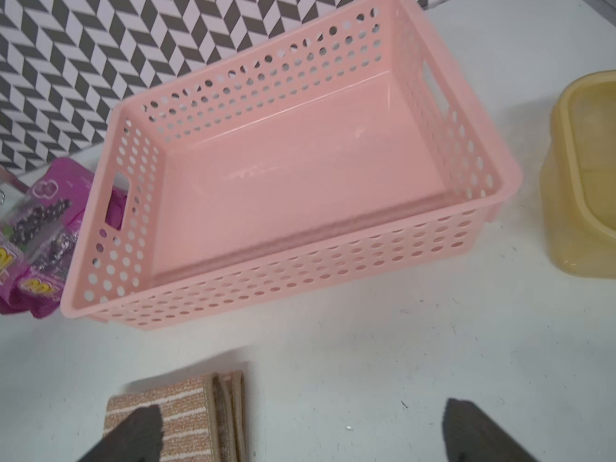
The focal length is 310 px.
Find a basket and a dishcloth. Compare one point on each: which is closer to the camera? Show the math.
Basket: pixel (314, 165), depth ≈ 33.0 cm
Dishcloth: pixel (203, 411), depth ≈ 23.2 cm
Depths: 23.2 < 33.0
Closer: dishcloth
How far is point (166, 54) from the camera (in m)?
0.444
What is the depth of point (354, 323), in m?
0.245
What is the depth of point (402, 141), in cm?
30.9
